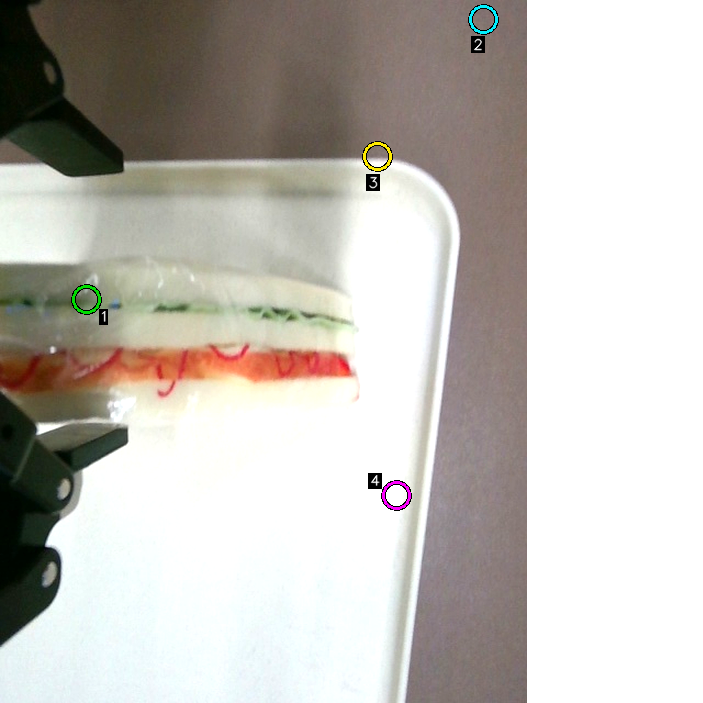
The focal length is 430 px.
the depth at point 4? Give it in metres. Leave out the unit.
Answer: 0.190
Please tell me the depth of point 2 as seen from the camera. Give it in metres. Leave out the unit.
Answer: 0.182
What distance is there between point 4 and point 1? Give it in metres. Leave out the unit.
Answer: 0.152
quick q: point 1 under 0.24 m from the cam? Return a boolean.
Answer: true
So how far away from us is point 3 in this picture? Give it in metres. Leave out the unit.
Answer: 0.193
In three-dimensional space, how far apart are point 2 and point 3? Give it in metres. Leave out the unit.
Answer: 0.069
